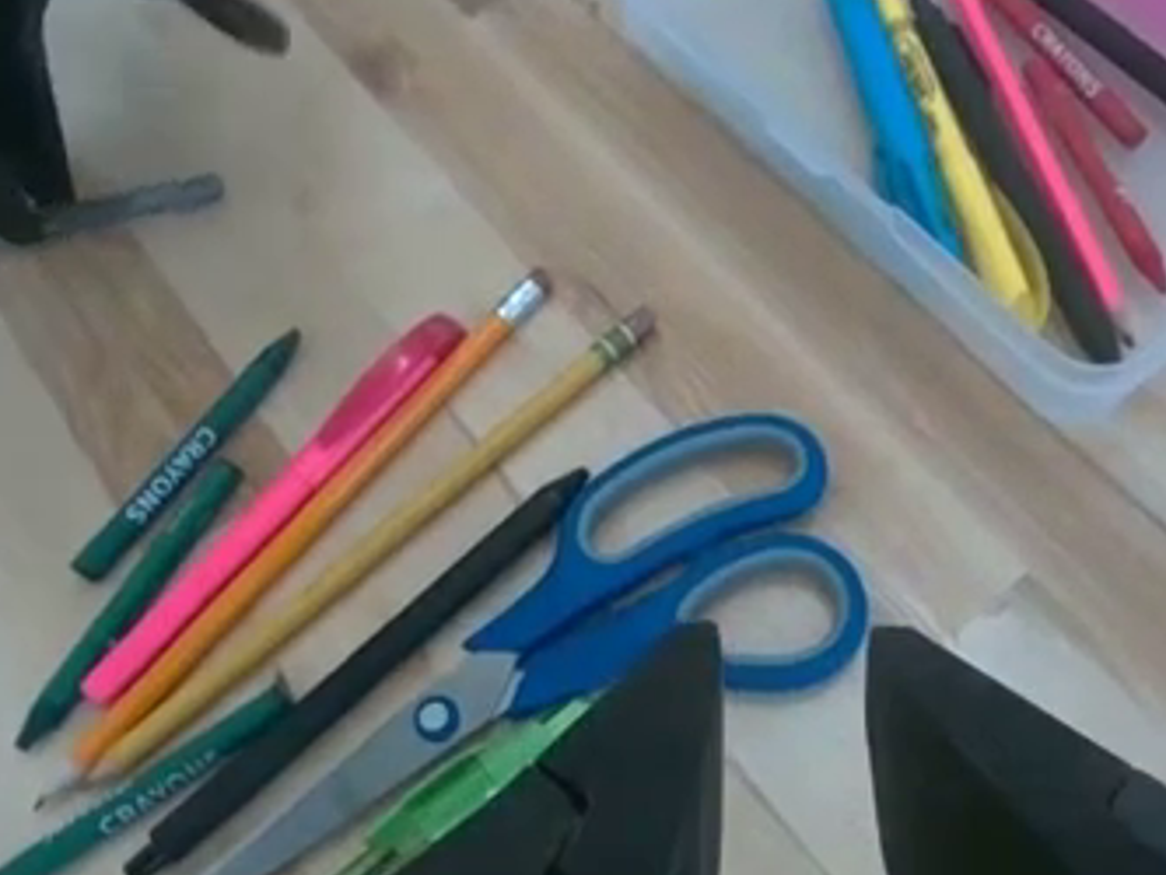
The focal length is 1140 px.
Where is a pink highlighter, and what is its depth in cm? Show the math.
Pixel: (407, 362)
Opposite edges: (88, 697), (448, 320)
Size in the image = √((448 − 88)² + (697 − 320)²) = 521 px
Physical size ≈ 13.5 cm
Distance from the camera = focal length × physical size / size in the image = 1140 × 13.5 / 521 = 29.5 cm
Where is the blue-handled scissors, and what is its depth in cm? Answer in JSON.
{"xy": [554, 652], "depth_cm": 27.8}
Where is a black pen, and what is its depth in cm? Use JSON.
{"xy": [243, 778], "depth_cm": 27.2}
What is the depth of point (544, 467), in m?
0.309
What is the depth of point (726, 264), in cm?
33.4
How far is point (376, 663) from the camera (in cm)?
28.2
